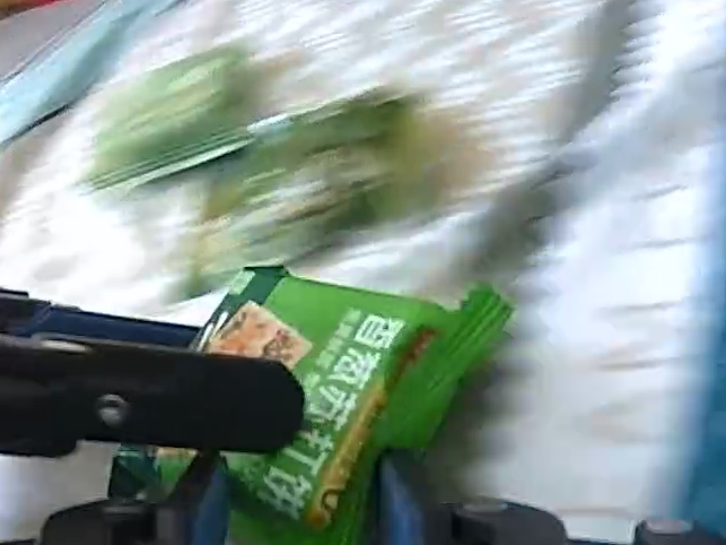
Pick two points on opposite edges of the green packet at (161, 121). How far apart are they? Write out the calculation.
True span ≈ 6.5 cm
Endpoints: (93, 147), (255, 88)
Span in the image = √((255 − 93)² + (147 − 88)²) = 172 px
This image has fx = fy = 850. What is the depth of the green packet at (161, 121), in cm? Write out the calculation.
Distance from the camera = focal length × true span ÷ span in the image = 850 × 6.5 ÷ 172 = 32.1 cm
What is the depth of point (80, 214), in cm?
30.5
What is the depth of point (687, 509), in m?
0.128
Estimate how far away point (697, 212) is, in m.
0.174
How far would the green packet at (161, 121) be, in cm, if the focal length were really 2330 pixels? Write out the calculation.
Distance from the camera = focal length × true span ÷ span in the image = 2330 × 6.5 ÷ 172 = 88.1 cm
